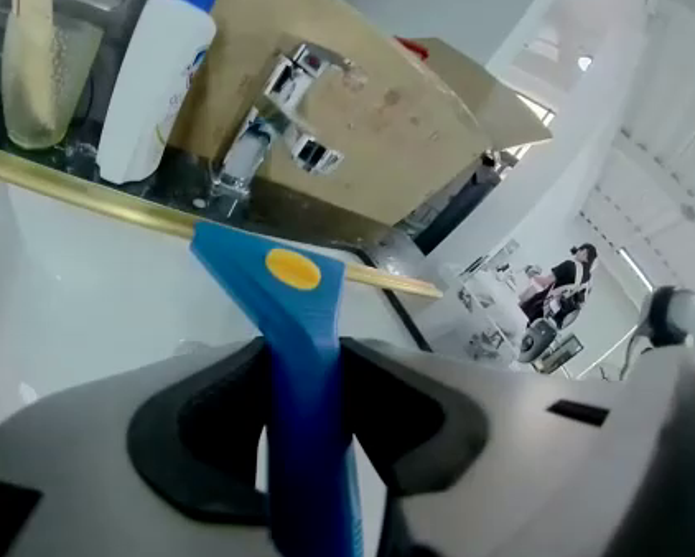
[request] The point at x=513, y=191 to the point at x=101, y=264, how far, in centimeters? No need to be exact.
[reply] 165
[request] The point at x=340, y=32 vs the point at x=116, y=256: is the first one nearer the camera?
[reply] No.
[request] Work out whether the point at x=405, y=307 or the point at x=320, y=145 is the more distant one.
[reply] point at x=405, y=307
[request] How far is the point at x=513, y=191 from where the picture was taken, in centimeters? No need to be exact.
[reply] 126
[request] I'd like the distance from the camera to the point at x=239, y=45. Give it in centimeters. No need to be exact.
[reply] 16
[request] Based on this photo, what's the distance between the point at x=239, y=45 and the point at x=405, y=307, in centimeters? No need to be exact.
[reply] 38
[request] Is the camera more than 8 centimetres away from the point at x=101, y=264?
[reply] Yes.
[request] Checking: how far is the point at x=340, y=32 from the point at x=320, y=145, in centimeters? No need to be exact.
[reply] 17
